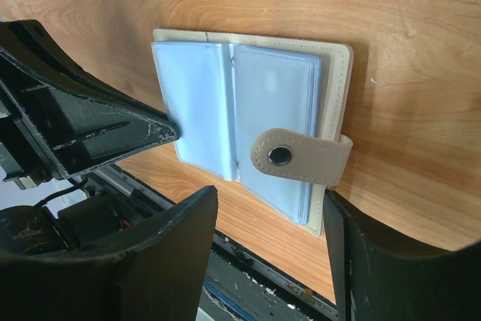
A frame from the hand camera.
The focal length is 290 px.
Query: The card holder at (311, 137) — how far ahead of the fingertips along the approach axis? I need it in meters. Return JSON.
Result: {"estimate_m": 0.007}
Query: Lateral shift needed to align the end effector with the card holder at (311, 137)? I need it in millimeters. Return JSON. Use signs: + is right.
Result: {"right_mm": 20}
